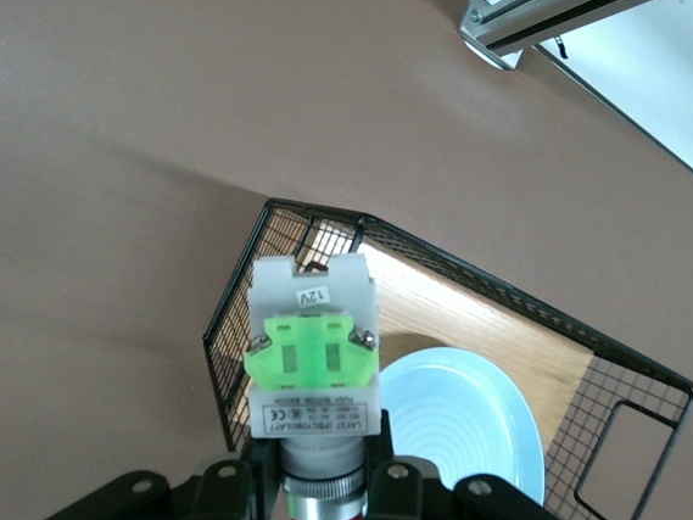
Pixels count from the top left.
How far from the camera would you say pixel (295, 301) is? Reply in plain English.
I'd estimate 13.2 centimetres.
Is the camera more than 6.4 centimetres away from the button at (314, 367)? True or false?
True.
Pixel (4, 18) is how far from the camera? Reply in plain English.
It's about 37.6 centimetres away.
